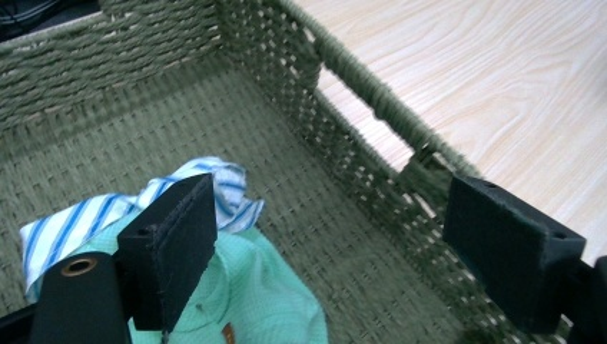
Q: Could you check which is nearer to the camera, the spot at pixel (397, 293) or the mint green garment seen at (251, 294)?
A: mint green garment seen at (251, 294)
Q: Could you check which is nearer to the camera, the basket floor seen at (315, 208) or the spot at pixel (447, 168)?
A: spot at pixel (447, 168)
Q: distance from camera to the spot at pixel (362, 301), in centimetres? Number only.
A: 21.4
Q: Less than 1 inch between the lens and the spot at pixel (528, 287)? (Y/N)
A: N
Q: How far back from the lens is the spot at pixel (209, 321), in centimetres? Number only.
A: 19.0
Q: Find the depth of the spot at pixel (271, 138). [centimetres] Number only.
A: 27.1
